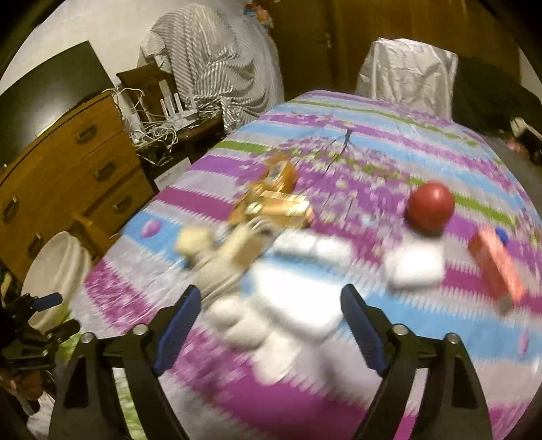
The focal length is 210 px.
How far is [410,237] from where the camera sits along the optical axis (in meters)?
0.237

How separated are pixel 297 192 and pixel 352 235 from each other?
4.29 inches

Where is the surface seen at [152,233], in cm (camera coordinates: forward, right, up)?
(28.4, -18.0, -0.4)

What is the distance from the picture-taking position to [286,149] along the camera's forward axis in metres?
0.420

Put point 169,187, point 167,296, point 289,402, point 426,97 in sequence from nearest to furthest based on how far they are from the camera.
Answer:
1. point 289,402
2. point 167,296
3. point 169,187
4. point 426,97

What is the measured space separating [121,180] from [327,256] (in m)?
0.933

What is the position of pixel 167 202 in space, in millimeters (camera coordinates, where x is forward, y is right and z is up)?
(333, -180, 50)

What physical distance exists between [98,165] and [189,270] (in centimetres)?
78.9

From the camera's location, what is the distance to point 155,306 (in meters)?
0.198

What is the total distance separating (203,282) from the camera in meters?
0.168

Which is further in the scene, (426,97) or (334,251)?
(426,97)

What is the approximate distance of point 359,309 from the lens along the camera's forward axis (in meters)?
0.086

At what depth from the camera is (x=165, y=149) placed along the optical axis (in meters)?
0.920

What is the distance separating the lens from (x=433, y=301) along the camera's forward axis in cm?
16.9

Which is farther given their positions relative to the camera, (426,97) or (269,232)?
(426,97)

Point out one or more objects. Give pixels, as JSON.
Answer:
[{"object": "red carton", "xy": [495, 267]}]

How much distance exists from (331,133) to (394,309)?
1.414 feet

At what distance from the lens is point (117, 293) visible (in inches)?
8.30
